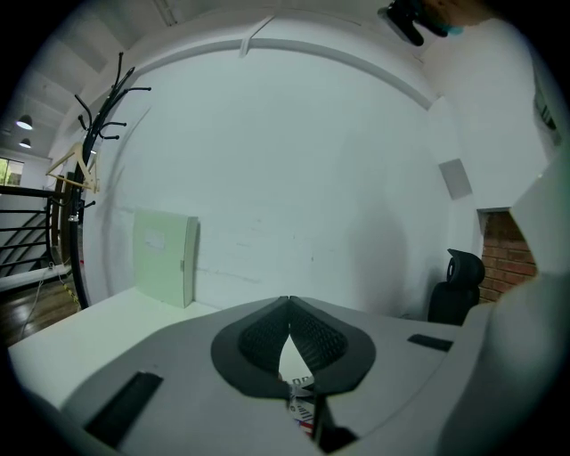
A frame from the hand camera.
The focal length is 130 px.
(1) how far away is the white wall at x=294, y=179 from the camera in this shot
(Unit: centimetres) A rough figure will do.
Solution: 44 centimetres.
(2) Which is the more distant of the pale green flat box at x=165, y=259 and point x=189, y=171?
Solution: Point x=189, y=171.
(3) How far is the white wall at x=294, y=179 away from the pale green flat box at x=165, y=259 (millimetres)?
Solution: 508 millimetres.
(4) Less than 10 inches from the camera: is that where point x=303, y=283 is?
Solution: Nope.
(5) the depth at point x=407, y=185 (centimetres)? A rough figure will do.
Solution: 47 centimetres.
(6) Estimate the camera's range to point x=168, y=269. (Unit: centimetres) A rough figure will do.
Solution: 35 centimetres.
